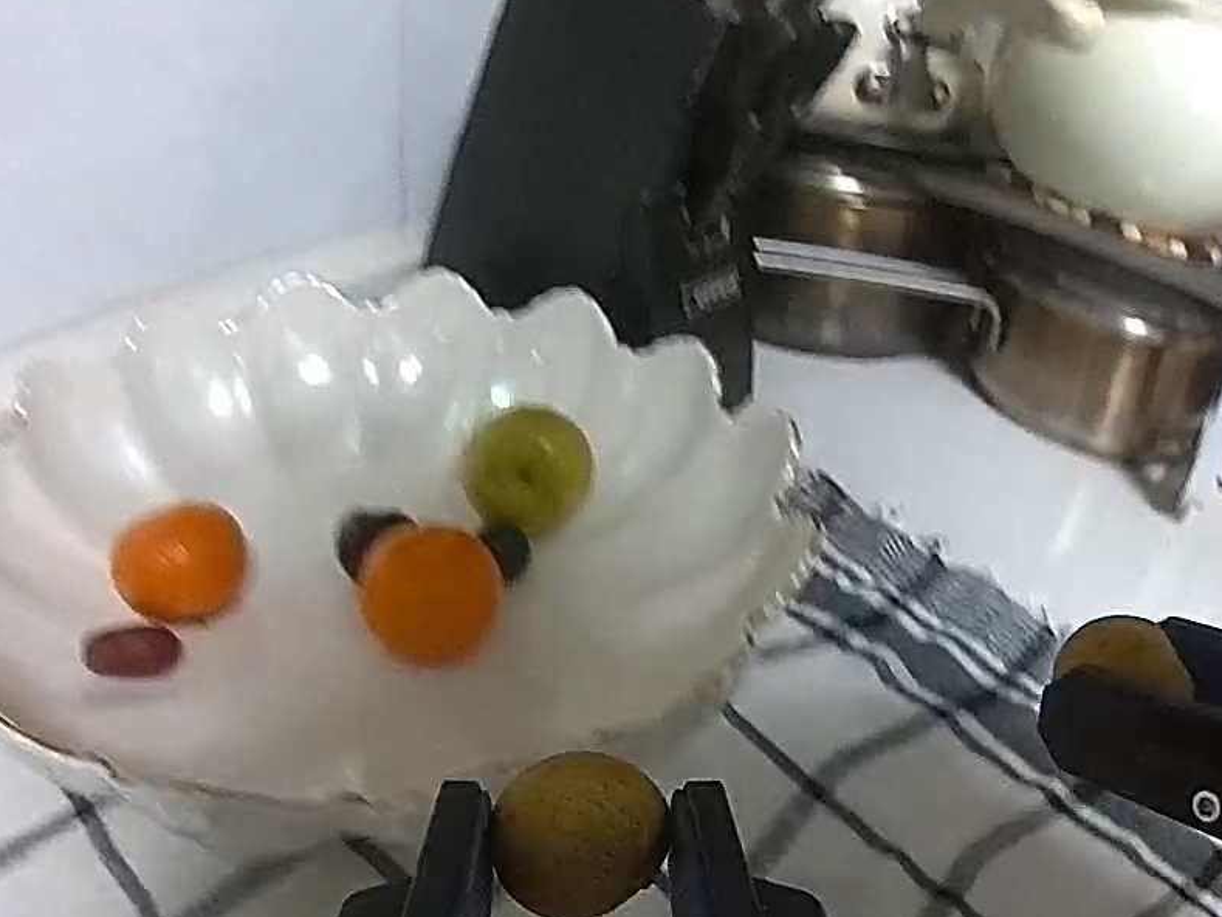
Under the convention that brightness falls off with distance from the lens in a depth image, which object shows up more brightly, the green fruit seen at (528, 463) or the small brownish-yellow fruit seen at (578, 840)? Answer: the small brownish-yellow fruit
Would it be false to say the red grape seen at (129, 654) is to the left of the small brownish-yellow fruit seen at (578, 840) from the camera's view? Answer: no
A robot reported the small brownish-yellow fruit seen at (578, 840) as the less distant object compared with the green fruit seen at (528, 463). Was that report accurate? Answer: yes
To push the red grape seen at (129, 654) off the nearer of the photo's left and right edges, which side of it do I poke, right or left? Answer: right
